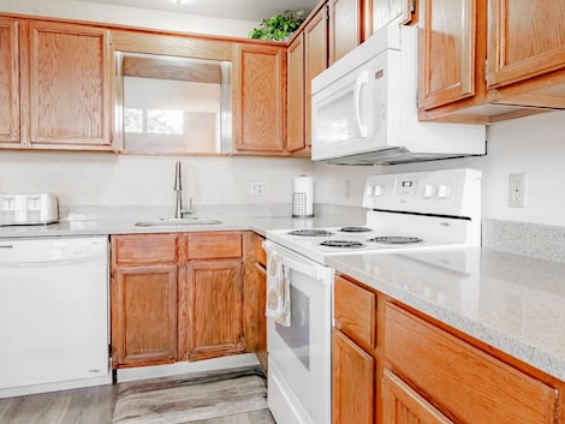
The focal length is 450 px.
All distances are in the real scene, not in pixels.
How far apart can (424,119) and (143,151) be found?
209 cm

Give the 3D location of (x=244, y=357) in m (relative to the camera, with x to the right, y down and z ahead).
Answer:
(-0.23, 0.91, 2.81)

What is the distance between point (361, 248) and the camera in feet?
5.07

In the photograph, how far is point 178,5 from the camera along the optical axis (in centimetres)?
309

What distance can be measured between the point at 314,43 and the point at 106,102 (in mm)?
1300

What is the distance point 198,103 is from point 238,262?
1.20m

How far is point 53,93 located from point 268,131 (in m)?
1.29

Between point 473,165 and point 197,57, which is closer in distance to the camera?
point 473,165

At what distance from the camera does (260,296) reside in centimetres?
249

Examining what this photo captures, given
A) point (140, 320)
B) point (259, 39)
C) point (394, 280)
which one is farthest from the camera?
point (259, 39)

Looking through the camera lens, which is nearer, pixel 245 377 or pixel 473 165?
pixel 473 165

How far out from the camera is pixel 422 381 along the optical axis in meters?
0.91

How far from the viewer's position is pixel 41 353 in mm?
2453

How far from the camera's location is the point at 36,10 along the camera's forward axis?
9.99 feet

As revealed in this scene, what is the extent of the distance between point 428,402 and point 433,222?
36.0 inches

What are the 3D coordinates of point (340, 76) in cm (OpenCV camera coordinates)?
(25, -57, 188)

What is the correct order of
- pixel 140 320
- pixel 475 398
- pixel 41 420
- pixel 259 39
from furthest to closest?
1. pixel 259 39
2. pixel 140 320
3. pixel 41 420
4. pixel 475 398

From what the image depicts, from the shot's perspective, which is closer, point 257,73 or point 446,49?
point 446,49

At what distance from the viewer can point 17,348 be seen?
243cm

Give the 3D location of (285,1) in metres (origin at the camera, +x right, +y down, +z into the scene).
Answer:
(0.03, -1.40, 3.01)

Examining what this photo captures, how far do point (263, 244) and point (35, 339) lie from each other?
1339 mm

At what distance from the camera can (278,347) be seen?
6.59ft

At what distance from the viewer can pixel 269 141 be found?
3.07 metres
